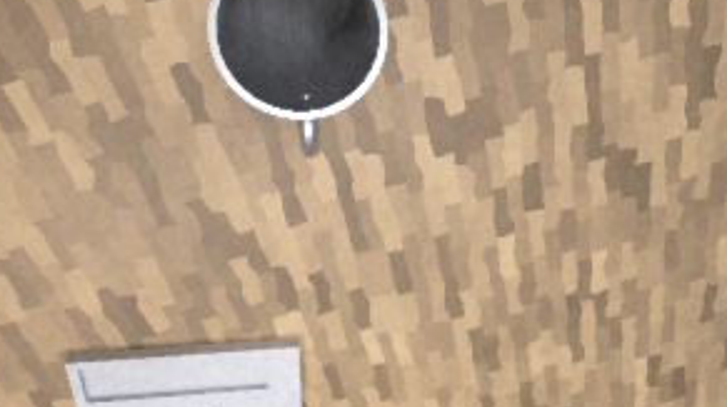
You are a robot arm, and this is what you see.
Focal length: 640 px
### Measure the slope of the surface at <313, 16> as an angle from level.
0 degrees

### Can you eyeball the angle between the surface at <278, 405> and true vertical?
90 degrees

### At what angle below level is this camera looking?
61 degrees

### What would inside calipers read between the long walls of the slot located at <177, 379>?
32 millimeters

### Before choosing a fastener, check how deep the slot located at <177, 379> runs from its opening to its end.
5 millimeters

